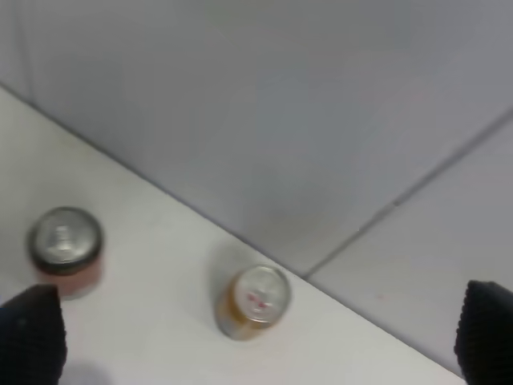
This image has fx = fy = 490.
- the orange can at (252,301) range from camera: 0.46 m
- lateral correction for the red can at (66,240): Left
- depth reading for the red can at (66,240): 0.44 m
